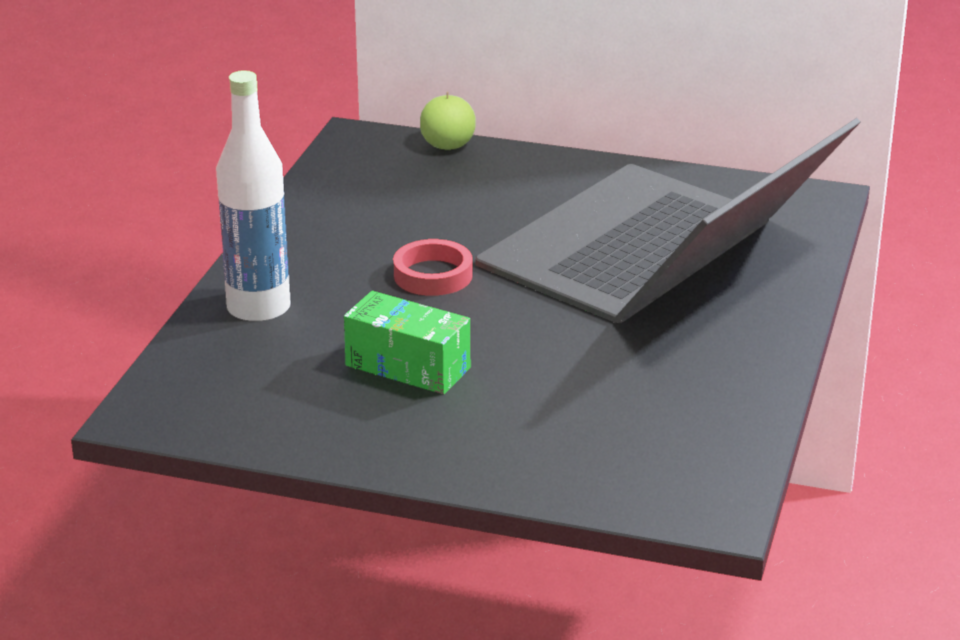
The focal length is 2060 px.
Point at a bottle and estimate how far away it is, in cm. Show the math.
Position in the image: (251, 212)
Opposite edges: (218, 197), (282, 193)
Span in pixels = sqrt((282 - 218)^2 + (197 - 193)^2) = 64 px
Real span: about 7.5 cm
Depth = focal length * real span / span in pixels = 2060 * 7.5 / 64 = 241.4 cm
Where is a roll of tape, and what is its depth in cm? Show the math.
Position in the image: (432, 280)
Opposite edges: (394, 268), (471, 268)
Span in pixels = 471 - 394 = 77 px
Real span: about 9.4 cm
Depth = focal length * real span / span in pixels = 2060 * 9.4 / 77 = 251.5 cm
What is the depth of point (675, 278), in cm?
248.3
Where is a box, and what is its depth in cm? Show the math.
Position in the image: (407, 342)
Opposite edges: (344, 325), (469, 359)
Span in pixels = sqrt((469 - 344)^2 + (359 - 325)^2) = 130 px
Real span: about 14.7 cm
Depth = focal length * real span / span in pixels = 2060 * 14.7 / 130 = 232.9 cm
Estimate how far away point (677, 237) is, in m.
2.603
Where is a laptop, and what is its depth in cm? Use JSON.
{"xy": [638, 234], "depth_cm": 261.0}
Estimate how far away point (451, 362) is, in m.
2.319
